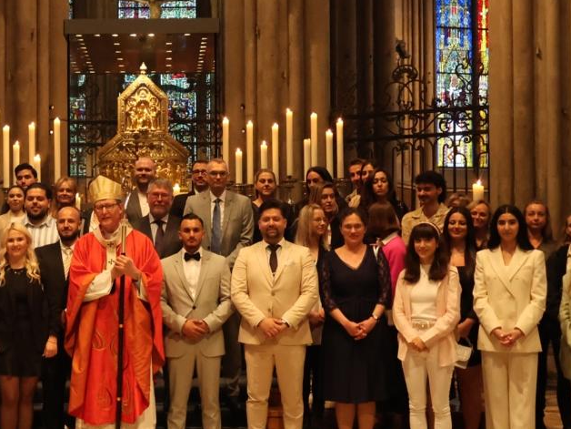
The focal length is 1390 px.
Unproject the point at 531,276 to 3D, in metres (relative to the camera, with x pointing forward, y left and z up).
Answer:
(8.87, -1.53, -0.39)

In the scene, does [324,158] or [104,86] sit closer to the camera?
[324,158]

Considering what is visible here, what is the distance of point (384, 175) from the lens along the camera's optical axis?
10.4m

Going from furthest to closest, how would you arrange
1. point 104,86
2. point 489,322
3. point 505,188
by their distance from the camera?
1. point 104,86
2. point 505,188
3. point 489,322

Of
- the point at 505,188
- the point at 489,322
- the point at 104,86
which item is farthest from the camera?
the point at 104,86

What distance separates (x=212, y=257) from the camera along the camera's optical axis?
920 cm

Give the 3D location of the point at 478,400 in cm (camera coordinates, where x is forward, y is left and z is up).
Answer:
(951, -129, -125)

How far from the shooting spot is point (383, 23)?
21539mm

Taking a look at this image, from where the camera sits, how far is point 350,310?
29.7 feet

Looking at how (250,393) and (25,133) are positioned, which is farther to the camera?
(25,133)

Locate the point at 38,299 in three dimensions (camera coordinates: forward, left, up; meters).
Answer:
(8.75, 1.57, -0.54)

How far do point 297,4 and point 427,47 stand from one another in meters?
6.74

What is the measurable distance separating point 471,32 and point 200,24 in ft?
34.8

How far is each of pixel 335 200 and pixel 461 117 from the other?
1439cm

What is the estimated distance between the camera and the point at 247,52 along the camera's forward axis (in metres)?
16.4

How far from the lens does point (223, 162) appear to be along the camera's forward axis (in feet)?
33.4

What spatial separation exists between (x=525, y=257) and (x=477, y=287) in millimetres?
348

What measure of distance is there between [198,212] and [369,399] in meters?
2.13

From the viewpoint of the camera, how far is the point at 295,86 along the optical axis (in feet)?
52.6

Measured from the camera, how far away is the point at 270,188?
1029 centimetres

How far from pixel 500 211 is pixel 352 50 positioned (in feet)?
40.1

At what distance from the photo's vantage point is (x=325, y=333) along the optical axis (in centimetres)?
909
